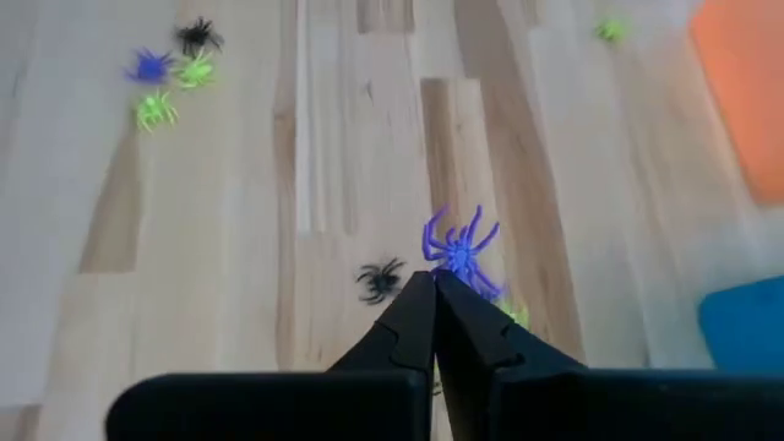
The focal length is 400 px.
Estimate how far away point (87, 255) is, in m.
0.235
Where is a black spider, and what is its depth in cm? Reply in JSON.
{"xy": [197, 34], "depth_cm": 28.4}
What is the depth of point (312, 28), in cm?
29.5
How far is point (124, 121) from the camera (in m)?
0.261
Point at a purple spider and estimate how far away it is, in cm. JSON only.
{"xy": [151, 74], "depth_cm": 27.2}
